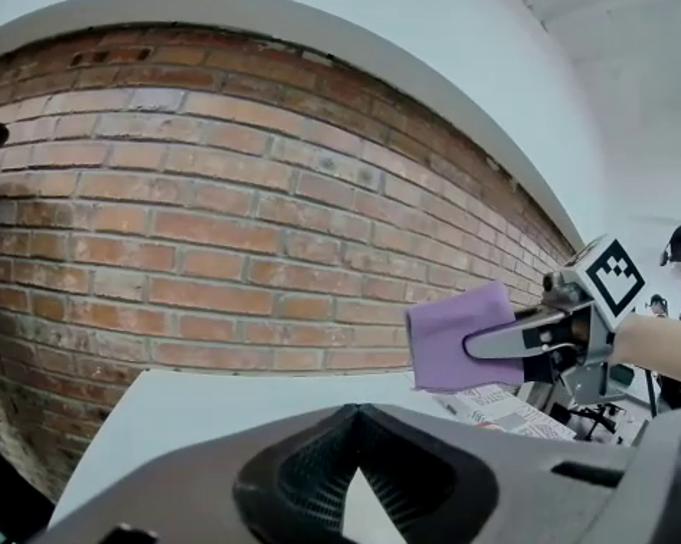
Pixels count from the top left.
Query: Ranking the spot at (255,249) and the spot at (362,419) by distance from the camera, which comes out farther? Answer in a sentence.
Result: That would be the spot at (255,249).
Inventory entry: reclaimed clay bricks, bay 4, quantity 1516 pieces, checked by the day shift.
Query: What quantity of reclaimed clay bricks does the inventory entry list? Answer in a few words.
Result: 1516 pieces
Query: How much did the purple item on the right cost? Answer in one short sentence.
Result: The photo doesn't show what it cost, so I can't tell.
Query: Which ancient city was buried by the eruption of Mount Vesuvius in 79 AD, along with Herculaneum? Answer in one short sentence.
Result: The Roman city of Pompeii was buried by that eruption.
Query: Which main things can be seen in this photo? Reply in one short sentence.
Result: There is a brick wall, a white tabletop, a purple cloth, a gripper with a black-and-white square marker, and dark gripper fingers in the foreground.
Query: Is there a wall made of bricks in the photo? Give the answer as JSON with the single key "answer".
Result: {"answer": "yes"}
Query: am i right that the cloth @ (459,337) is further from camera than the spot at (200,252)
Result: No
